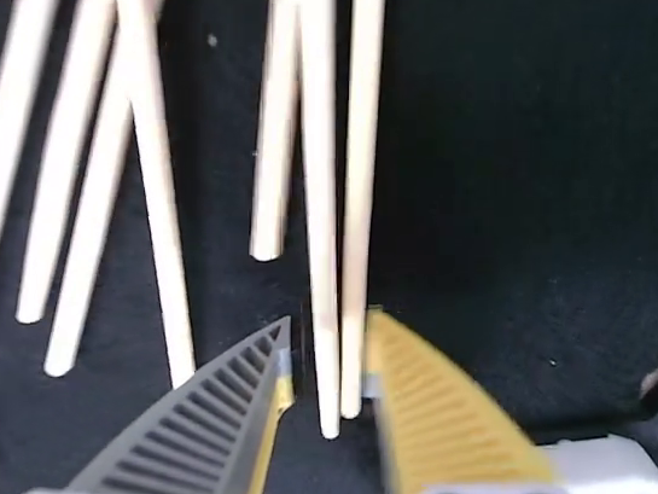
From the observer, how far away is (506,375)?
0.485 feet

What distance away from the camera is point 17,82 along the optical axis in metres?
0.112

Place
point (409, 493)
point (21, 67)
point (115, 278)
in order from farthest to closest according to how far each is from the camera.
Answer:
point (115, 278), point (21, 67), point (409, 493)

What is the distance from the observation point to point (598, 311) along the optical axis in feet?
0.455

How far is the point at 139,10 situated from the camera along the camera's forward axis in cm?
10.5

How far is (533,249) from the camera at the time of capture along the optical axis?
5.16 inches

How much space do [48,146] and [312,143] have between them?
5.7 centimetres

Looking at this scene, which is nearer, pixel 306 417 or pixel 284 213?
pixel 284 213

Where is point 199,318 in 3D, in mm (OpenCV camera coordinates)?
(-33, 18, 139)

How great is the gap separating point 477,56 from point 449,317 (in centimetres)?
6.3

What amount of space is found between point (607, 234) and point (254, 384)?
0.088 metres

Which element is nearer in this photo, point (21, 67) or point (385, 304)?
point (21, 67)

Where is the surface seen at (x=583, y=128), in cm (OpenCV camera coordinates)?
(5.5, -2.5, 11.8)

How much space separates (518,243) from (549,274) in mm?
12

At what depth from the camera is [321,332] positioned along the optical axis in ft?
0.440

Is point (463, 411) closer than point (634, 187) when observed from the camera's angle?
Yes

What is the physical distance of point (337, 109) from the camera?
0.380 ft

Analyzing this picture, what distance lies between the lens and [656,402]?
15.2 cm

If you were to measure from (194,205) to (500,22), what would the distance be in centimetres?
7.5

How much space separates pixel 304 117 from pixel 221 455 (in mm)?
67

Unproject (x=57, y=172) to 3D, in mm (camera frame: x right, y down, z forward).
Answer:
(-60, -16, 121)

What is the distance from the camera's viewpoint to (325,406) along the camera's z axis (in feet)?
0.480

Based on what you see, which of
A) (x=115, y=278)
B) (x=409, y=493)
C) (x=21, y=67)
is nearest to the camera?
(x=409, y=493)
